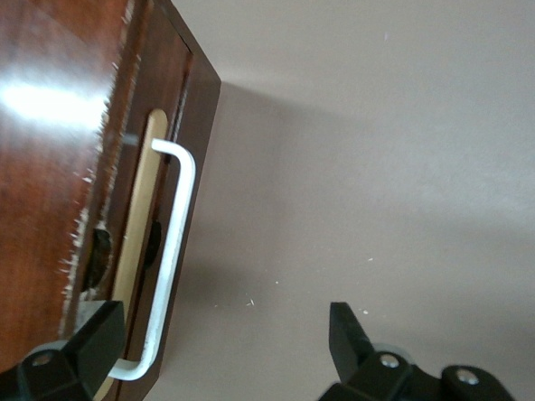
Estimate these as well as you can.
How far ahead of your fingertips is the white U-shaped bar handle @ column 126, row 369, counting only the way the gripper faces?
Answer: 64 millimeters
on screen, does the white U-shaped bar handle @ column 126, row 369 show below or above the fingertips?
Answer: below
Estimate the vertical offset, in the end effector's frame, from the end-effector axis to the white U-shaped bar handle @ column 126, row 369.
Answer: down: 66 millimeters
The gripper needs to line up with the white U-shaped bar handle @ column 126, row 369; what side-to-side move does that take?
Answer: left: 72 millimeters
